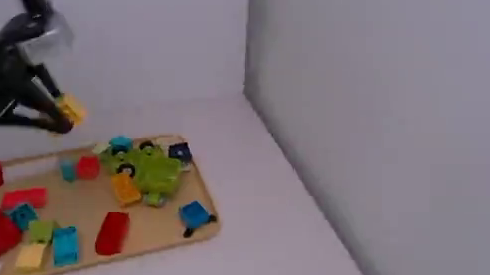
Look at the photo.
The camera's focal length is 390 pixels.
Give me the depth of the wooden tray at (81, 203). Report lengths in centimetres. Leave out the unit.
62

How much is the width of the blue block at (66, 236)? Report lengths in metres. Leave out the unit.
0.03

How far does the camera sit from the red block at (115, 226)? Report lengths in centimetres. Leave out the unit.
56

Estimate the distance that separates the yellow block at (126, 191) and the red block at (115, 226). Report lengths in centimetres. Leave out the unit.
8

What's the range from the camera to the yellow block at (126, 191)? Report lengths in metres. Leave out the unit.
0.62

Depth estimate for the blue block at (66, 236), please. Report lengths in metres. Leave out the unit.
0.55

